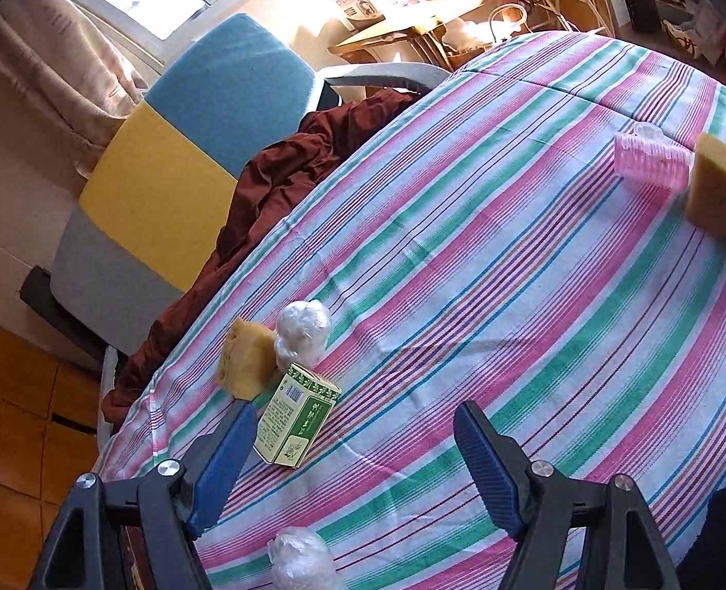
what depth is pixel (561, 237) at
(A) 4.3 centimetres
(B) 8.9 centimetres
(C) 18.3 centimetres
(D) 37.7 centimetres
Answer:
C
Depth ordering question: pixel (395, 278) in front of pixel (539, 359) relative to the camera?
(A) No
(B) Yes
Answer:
A
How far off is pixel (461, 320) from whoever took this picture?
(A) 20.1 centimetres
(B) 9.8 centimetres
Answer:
A
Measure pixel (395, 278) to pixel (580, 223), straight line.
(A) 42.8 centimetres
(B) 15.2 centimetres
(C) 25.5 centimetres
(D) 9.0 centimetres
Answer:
B
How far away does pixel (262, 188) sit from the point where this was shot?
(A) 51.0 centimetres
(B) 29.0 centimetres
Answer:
A
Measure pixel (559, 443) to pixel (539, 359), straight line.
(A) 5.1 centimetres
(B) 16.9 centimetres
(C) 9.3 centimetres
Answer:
A
